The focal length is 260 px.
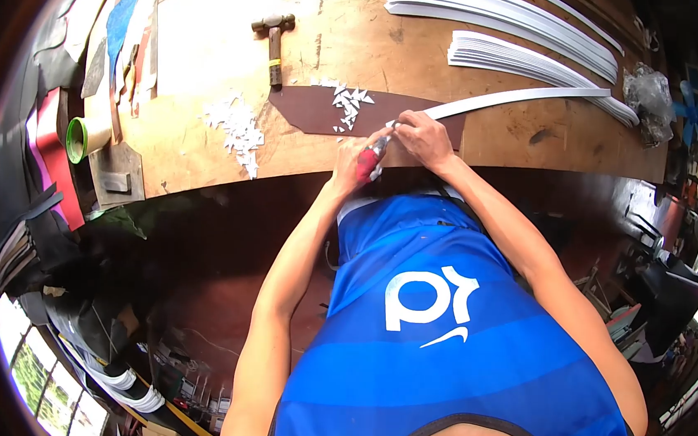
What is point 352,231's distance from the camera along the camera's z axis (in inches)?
19.74

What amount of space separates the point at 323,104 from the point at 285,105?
80mm

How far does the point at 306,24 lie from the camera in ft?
1.313

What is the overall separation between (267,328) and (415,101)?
483 millimetres

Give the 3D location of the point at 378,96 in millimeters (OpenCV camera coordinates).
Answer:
(55, -245, 466)

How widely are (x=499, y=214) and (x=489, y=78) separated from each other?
332mm

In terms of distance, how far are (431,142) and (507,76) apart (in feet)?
0.945

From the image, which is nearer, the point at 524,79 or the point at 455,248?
the point at 455,248

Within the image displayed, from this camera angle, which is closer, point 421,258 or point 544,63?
point 421,258

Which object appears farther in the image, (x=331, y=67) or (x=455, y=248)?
(x=331, y=67)

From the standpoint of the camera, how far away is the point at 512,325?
0.611 ft

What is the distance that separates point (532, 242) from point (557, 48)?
21.67 inches

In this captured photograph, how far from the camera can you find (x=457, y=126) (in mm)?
483

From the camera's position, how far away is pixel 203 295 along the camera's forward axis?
1.682 meters

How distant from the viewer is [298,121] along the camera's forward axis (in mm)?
488

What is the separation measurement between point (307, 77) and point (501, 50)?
42.9cm

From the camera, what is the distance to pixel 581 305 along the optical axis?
182 millimetres

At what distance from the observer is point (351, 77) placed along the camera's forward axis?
453 mm

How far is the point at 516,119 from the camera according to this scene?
0.465 metres

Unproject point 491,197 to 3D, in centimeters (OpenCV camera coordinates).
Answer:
(21.9, -3.3, 34.8)

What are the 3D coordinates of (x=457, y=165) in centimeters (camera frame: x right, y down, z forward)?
(18.4, -9.3, 40.3)
